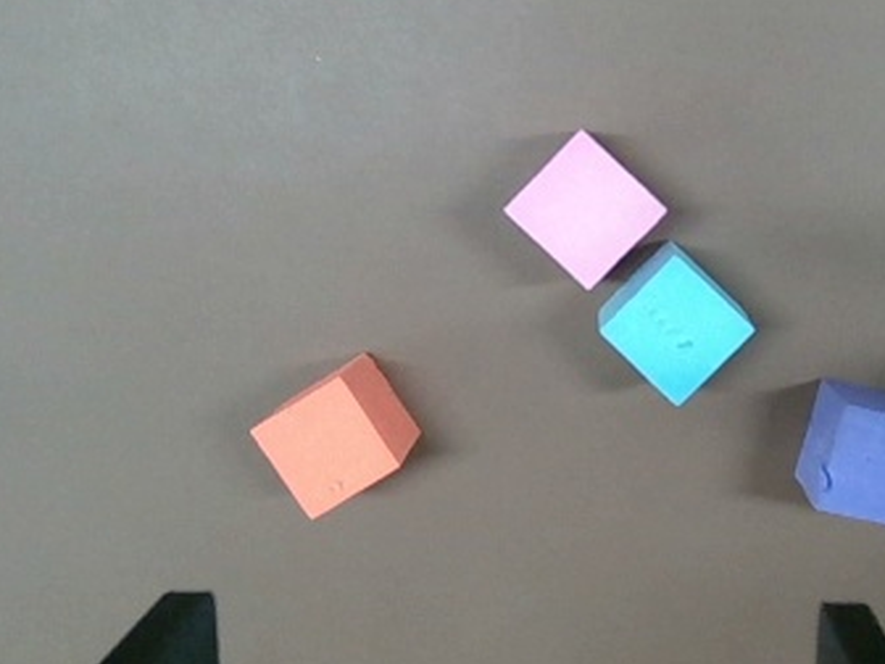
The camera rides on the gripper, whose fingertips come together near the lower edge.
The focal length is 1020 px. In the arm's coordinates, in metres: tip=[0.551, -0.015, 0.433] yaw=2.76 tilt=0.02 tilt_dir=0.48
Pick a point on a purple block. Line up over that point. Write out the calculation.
Purple block: at (875, 443)
Spot straight below the gripper: (577, 296)
Offset right in the picture ≈ 0.160 m
Offset up in the picture ≈ -0.077 m
Picture right, in the arm's axes = (cos(yaw), sin(yaw)) = (cos(2.76), sin(2.76)) = (-0.928, 0.372)
Picture up, in the arm's axes = (-sin(yaw), cos(yaw)) = (-0.372, -0.928)
Move = offset right * picture right + offset up * picture up = 0.160 * (-0.928, 0.372) + (-0.077) * (-0.372, -0.928) = (-0.120, 0.131) m
New position = tip + move = (0.551, -0.015) + (-0.120, 0.131) = (0.431, 0.116) m
Distance to move = sqrt((-0.120)^2 + 0.131^2) = 0.178 m
Lined up to begin with (within 0.02 m)? 0.178 >= 0.02, so no
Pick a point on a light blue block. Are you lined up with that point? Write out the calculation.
Light blue block: at (675, 325)
Spot straight below the gripper: (577, 296)
Offset right in the picture ≈ 0.053 m
Offset up in the picture ≈ -0.009 m
Picture right, in the arm's axes = (cos(yaw), sin(yaw)) = (cos(2.76), sin(2.76)) = (-0.928, 0.372)
Picture up, in the arm's axes = (-sin(yaw), cos(yaw)) = (-0.372, -0.928)
Move = offset right * picture right + offset up * picture up = 0.053 * (-0.928, 0.372) + (-0.009) * (-0.372, -0.928) = (-0.046, 0.028) m
New position = tip + move = (0.551, -0.015) + (-0.046, 0.028) = (0.505, 0.013) m
Distance to move = sqrt((-0.046)^2 + 0.028^2) = 0.054 m
Lined up (within 0.02 m)? 0.054 >= 0.02, so no
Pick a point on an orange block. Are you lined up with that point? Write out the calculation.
Orange block: at (343, 430)
Spot straight below the gripper: (577, 296)
Offset right in the picture ≈ -0.126 m
Offset up in the picture ≈ -0.064 m
Picture right, in the arm's axes = (cos(yaw), sin(yaw)) = (cos(2.76), sin(2.76)) = (-0.928, 0.372)
Picture up, in the arm's axes = (-sin(yaw), cos(yaw)) = (-0.372, -0.928)
Move = offset right * picture right + offset up * picture up = -0.126 * (-0.928, 0.372) + (-0.064) * (-0.372, -0.928) = (0.141, 0.013) m
New position = tip + move = (0.551, -0.015) + (0.141, 0.013) = (0.692, -0.002) m
Distance to move = sqrt(0.141^2 + 0.013^2) = 0.142 m
Lined up (within 0.02 m)? 0.142 >= 0.02, so no
